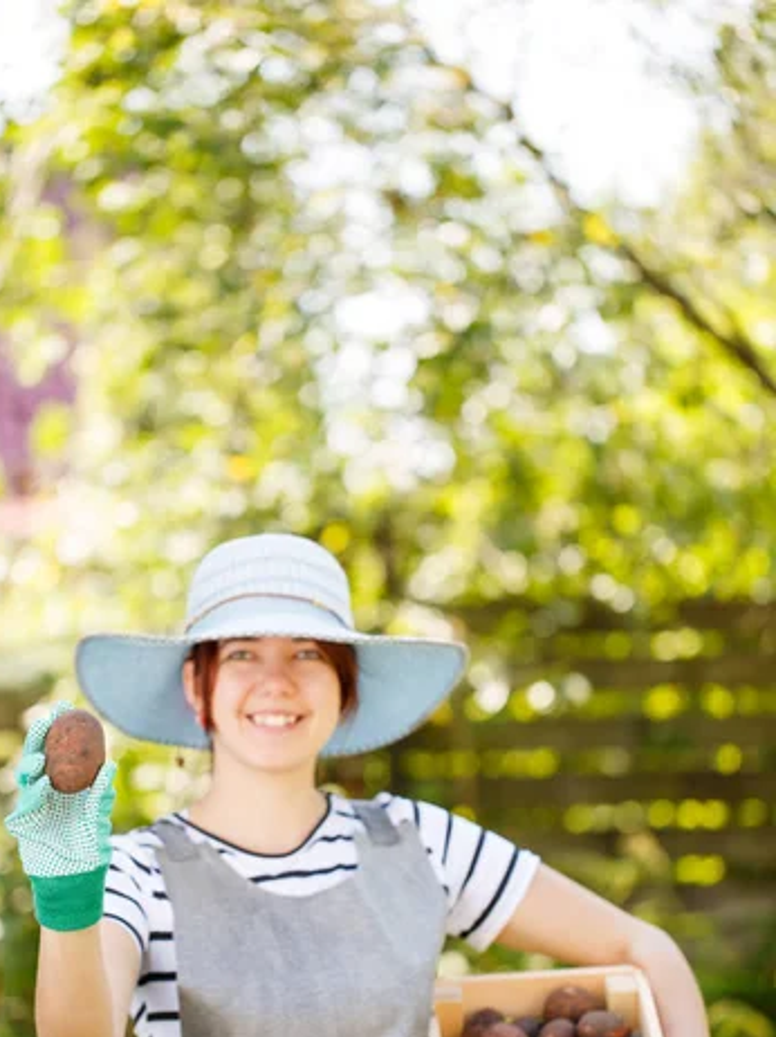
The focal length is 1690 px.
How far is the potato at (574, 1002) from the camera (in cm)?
212.7
